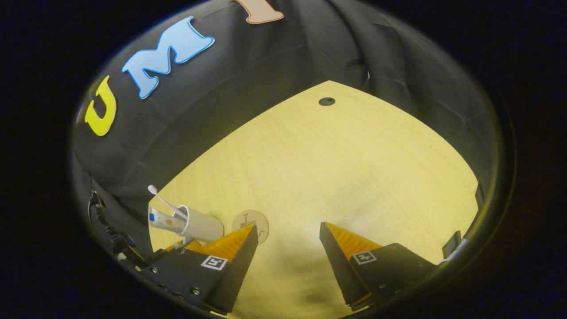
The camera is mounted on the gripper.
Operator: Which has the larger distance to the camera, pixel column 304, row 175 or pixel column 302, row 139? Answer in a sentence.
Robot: From the camera's viewpoint, the farther of pixel column 304, row 175 and pixel column 302, row 139 is pixel column 302, row 139.
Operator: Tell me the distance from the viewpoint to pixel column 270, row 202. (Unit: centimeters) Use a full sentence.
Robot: The distance between the camera and pixel column 270, row 202 comes out to 28.3 centimetres.
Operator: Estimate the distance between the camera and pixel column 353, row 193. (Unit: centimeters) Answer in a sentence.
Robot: The z-distance from the camera to pixel column 353, row 193 is 23.1 centimetres.
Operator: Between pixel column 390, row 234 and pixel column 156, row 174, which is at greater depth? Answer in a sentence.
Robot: As for pixel column 390, row 234 and pixel column 156, row 174, the farther away is pixel column 156, row 174.
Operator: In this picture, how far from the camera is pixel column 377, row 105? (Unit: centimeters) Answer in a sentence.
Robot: The range from the camera to pixel column 377, row 105 is 30.5 centimetres.
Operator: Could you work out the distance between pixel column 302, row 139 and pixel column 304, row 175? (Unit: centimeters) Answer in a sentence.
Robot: From pixel column 302, row 139 to pixel column 304, row 175 it is 10.7 centimetres.
